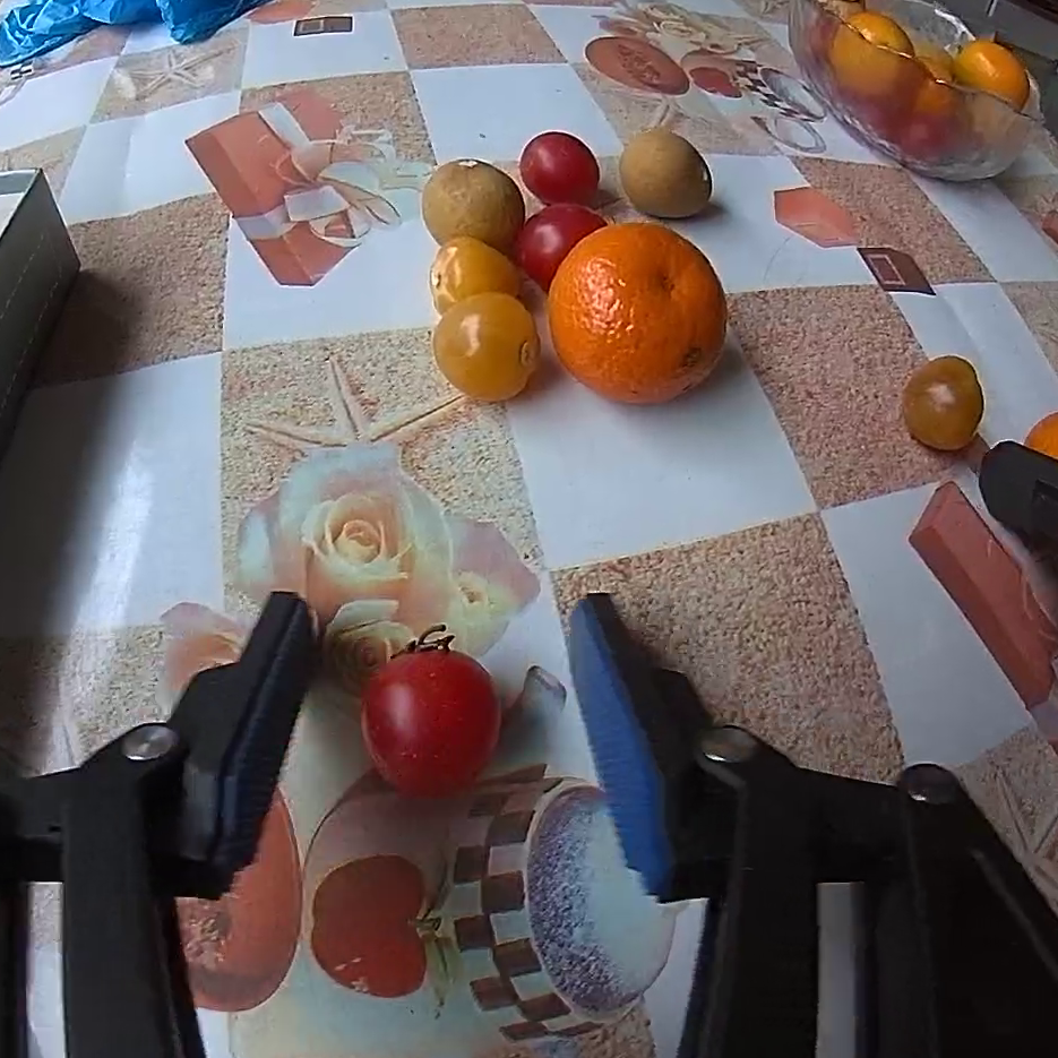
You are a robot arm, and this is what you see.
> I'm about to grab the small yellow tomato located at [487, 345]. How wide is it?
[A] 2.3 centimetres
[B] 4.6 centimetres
[A]
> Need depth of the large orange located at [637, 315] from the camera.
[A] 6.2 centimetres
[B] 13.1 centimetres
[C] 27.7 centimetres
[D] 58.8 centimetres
[B]
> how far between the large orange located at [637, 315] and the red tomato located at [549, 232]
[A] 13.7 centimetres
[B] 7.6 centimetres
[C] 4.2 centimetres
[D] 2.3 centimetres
[C]
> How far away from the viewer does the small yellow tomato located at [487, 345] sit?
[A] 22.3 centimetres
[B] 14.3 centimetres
[B]
